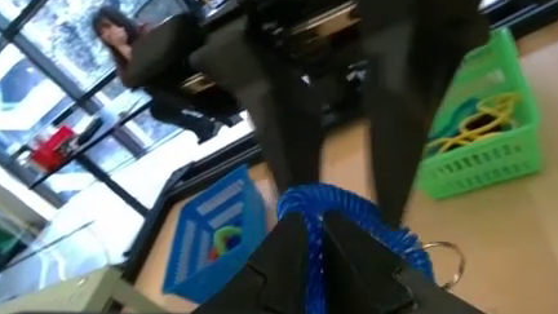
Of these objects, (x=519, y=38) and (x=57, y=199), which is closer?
(x=519, y=38)

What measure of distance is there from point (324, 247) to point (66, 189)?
15.362 feet

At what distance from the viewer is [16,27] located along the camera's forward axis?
3.318m

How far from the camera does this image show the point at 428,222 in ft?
1.169

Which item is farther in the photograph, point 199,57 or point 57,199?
point 57,199

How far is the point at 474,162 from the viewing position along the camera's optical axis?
0.322 m

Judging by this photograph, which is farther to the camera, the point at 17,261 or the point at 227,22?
the point at 17,261

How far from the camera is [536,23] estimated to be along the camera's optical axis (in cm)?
44.3

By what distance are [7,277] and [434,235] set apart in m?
4.827

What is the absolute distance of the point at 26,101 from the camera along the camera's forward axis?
3632 millimetres

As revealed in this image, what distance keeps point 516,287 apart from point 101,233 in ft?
11.436

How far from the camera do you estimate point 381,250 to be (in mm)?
82

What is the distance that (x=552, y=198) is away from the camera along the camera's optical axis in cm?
30.2

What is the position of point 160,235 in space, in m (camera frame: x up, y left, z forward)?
(-0.128, 0.192, 0.674)

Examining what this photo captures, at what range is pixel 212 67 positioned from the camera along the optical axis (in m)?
0.164

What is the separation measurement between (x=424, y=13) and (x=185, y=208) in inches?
18.48

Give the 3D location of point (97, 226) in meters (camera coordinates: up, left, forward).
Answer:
(-0.591, 1.539, 3.503)

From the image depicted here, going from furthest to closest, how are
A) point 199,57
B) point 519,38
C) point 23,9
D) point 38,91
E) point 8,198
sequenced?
point 8,198 > point 38,91 > point 23,9 > point 519,38 > point 199,57

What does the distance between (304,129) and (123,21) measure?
2.599 m

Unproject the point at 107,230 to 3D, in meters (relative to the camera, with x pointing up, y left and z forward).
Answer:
(-0.586, 1.364, 3.296)

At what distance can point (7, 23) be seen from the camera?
3307 mm

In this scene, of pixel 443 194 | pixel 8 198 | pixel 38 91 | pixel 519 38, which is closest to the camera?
pixel 443 194

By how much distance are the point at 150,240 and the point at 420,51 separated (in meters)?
0.614
